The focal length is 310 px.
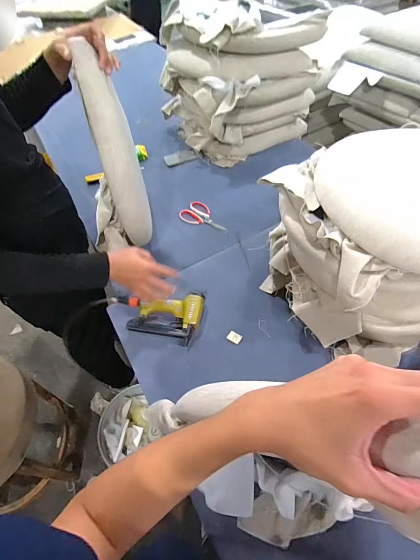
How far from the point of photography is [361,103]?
56.70 inches

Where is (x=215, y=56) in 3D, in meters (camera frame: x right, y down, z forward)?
(0.017, -0.710, 1.003)

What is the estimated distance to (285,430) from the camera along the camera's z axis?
0.743ft

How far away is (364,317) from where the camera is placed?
0.701 meters

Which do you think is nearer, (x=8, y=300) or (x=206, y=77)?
(x=8, y=300)

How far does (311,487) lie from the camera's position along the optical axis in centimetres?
57.9

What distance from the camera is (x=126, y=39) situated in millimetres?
2299

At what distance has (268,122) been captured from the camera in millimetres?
1265

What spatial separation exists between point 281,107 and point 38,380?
1.697 metres

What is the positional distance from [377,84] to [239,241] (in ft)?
3.142

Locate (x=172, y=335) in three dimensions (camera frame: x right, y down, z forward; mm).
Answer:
(-96, 142, 810)

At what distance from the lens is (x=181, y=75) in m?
1.184

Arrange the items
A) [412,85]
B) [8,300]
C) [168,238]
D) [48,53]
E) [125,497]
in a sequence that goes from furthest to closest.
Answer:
[412,85] → [168,238] → [8,300] → [48,53] → [125,497]

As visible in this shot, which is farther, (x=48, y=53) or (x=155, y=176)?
(x=155, y=176)

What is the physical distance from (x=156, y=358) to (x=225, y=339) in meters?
0.185

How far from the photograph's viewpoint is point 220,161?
1.309 meters

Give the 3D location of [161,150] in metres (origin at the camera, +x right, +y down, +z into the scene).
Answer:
(-0.216, -0.575, 1.396)

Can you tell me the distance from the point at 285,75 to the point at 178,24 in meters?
0.413

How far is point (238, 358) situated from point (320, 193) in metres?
0.446

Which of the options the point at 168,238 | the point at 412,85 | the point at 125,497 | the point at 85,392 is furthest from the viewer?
the point at 85,392

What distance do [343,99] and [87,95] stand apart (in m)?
1.319

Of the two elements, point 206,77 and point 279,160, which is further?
point 279,160

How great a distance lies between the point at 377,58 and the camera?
4.209ft
